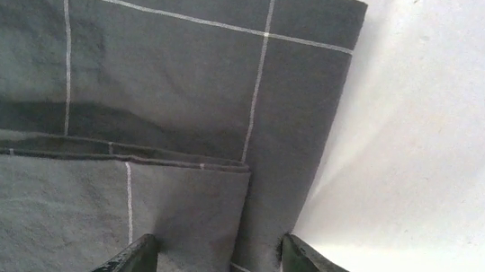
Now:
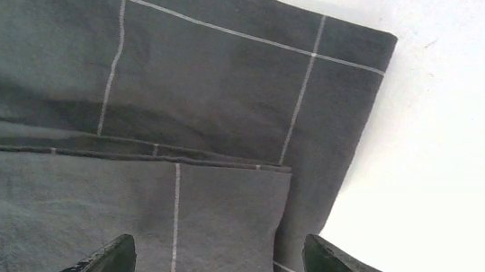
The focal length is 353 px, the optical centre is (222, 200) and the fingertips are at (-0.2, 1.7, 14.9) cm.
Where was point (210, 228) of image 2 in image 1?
[164, 229]
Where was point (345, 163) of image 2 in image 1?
[311, 161]
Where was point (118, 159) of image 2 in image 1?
[67, 158]
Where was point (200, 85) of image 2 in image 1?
[156, 78]
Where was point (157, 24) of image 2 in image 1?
[106, 17]
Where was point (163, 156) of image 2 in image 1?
[114, 155]
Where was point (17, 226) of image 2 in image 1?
out of view
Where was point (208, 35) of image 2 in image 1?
[158, 23]
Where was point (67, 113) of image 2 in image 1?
[32, 114]
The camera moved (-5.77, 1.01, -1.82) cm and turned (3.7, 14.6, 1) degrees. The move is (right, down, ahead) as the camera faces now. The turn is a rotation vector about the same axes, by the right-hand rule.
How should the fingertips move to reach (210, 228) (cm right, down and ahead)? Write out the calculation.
Match in image 1: (164, 229)
Lens distortion: small
Without the rotation = (164, 229) rotated by (-3.7, -14.6, -1) degrees = (65, 257)
Parallax in x = 65 − 210 = -145 px
Pixels from centre = 65 − 222 = -157 px
Depth = (focal length × move right − pixels from centre × move ahead) ÷ parallax = (353 × (-5.77) − (-157) × (-1.82)) ÷ (-145) = (-2036.81 − 285.74) ÷ (-145) = -2322.55 ÷ (-145) = 16.0 cm
Right of the camera = (x − centre x) × depth ÷ focal length = (210 − 222) × 16.0 ÷ 353 = -0.5 cm
Down from the camera = (y − centre y) × depth ÷ focal length = (228 − 200) × 16.0 ÷ 353 = 1.3 cm
Offset = (right, down, depth) − fingertips = (-0.5, 1.3, 16.0) − (-0.2, 1.7, 14.9) = (-0.3, -0.4, 1.1) cm
Is that point where the fingertips would close? maybe
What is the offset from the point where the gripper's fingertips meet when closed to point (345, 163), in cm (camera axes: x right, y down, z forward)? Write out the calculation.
Match in image 1: (311, 161)
Lens distortion: small
Without the rotation = (311, 161) rotated by (-3.7, -14.6, -1) degrees = (219, 184)
Parallax in x = 219 − 345 = -126 px
Pixels from centre = 219 − 222 = -3 px
Depth = (focal length × move right − pixels from centre × move ahead) ÷ parallax = (353 × (-5.77) − (-3) × (-1.82)) ÷ (-126) = (-2036.81 − 5.46) ÷ (-126) = -2042.27 ÷ (-126) = 16.2 cm
Right of the camera = (x − centre x) × depth ÷ focal length = (345 − 222) × 16.2 ÷ 353 = 5.6 cm
Down from the camera = (y − centre y) × depth ÷ focal length = (163 − 200) × 16.2 ÷ 353 = -1.7 cm
Offset = (right, down, depth) − fingertips = (5.6, -1.7, 16.2) − (-0.2, 1.7, 14.9) = (5.8, -3.4, 1.3) cm
Is that point where the fingertips would close? no
